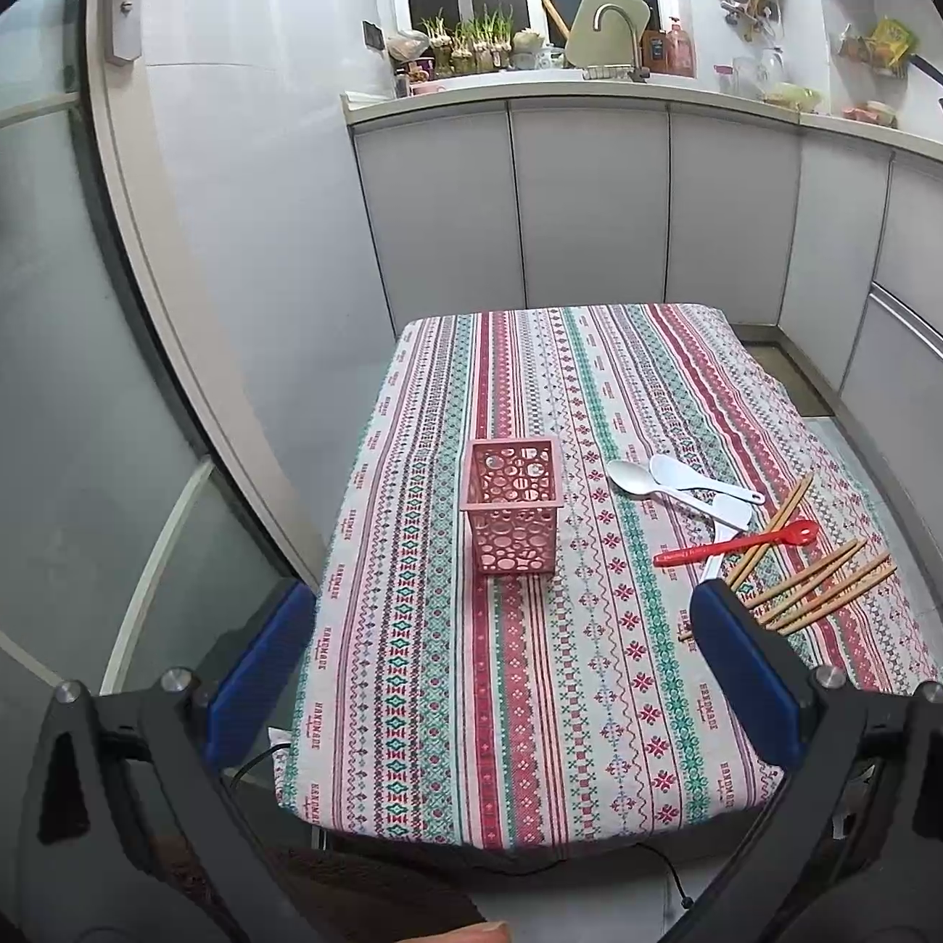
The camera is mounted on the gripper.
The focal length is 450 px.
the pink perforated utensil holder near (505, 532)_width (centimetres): 7.4
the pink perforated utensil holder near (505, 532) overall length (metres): 0.119
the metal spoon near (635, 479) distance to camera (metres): 0.452
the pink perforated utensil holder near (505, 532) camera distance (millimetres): 351
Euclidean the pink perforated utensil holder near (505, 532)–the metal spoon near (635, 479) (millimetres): 173
